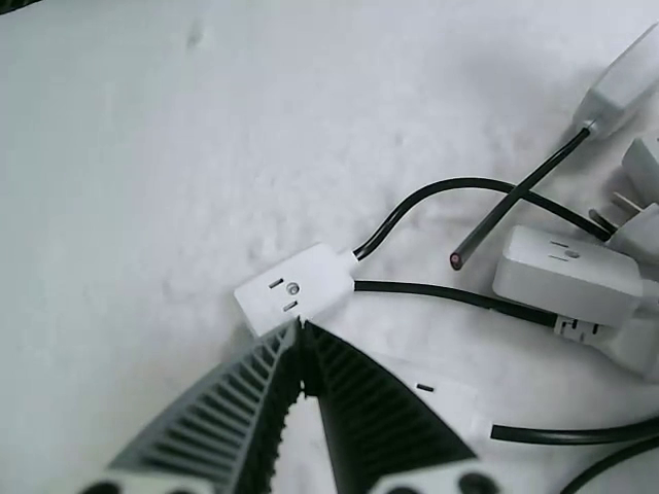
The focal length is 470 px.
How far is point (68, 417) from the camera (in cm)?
21.1
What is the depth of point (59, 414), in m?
0.212
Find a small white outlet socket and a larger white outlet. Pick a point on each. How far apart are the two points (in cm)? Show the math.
Small white outlet socket: pixel (296, 288), depth ≈ 18.4 cm
Larger white outlet: pixel (571, 274), depth ≈ 16.0 cm
Difference across the image ≈ 9.6 cm
Depth difference = 18.4 − 16.0 = 2.4 cm
Straight-line distance = √(difference across the image² + depth difference²) = √(9.6² + 2.4²) = 9.9 cm
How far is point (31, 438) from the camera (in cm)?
21.1
